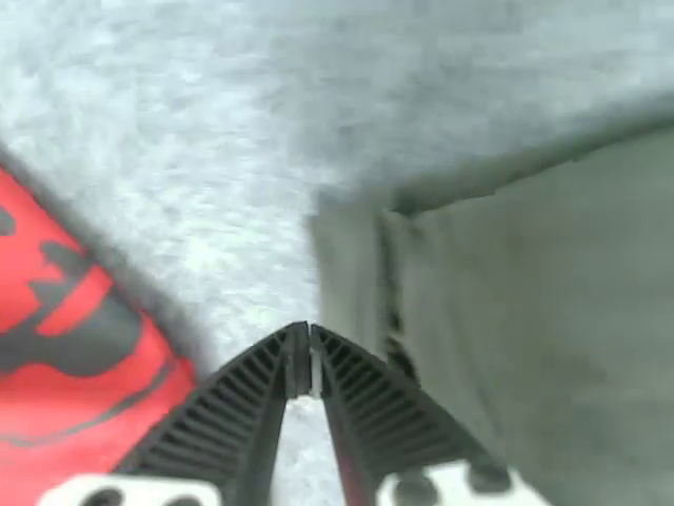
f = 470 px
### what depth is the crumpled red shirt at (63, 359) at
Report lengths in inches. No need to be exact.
Roughly 6 inches.

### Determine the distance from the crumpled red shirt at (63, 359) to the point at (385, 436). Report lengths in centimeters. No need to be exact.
~12 centimeters

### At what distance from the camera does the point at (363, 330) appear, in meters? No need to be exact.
About 0.18 meters from the camera.

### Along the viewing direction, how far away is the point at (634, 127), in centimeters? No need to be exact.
Around 17 centimeters.

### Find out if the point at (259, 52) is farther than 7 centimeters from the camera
yes

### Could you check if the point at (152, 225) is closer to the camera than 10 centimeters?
no

